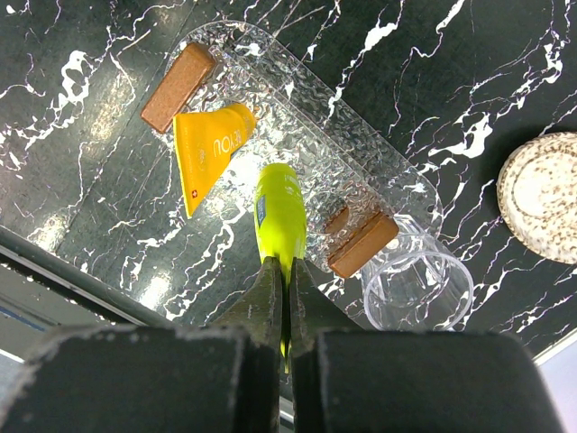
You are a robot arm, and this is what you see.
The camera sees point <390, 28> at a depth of 28 centimeters.
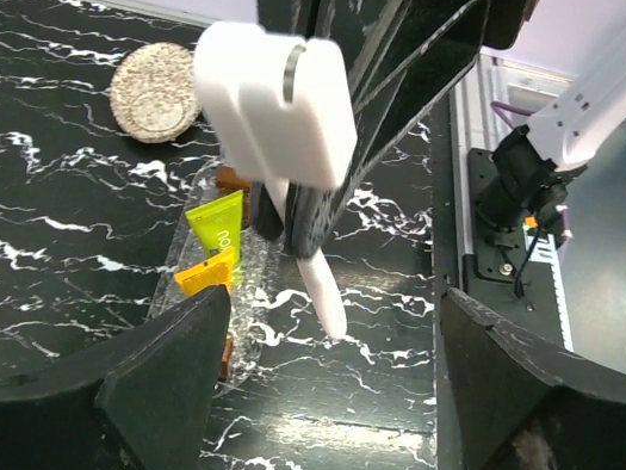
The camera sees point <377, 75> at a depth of 10 centimeters.
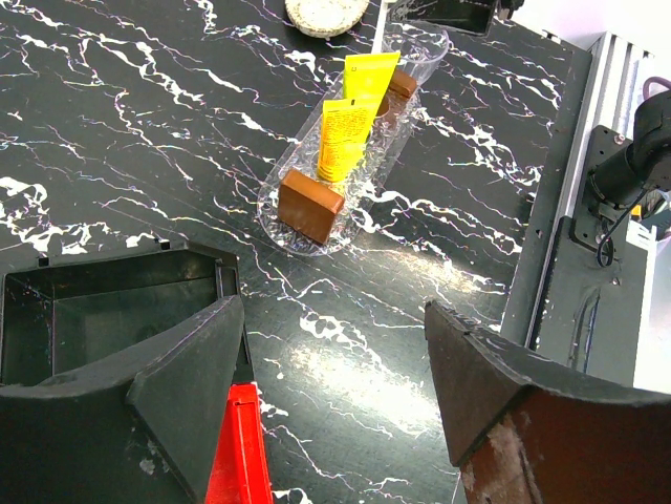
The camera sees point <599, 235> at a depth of 51 centimeters.
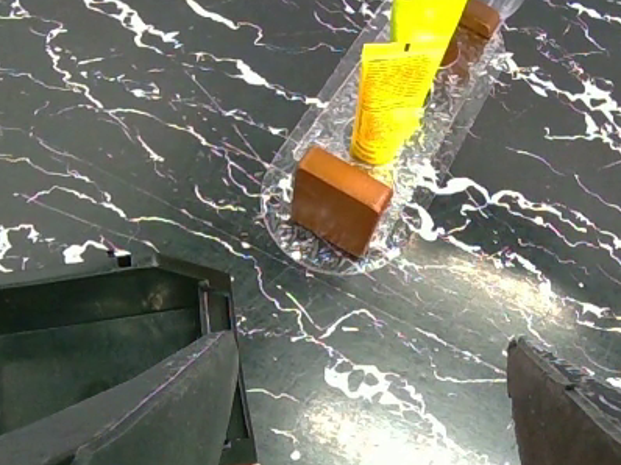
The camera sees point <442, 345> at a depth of 42 centimeters.
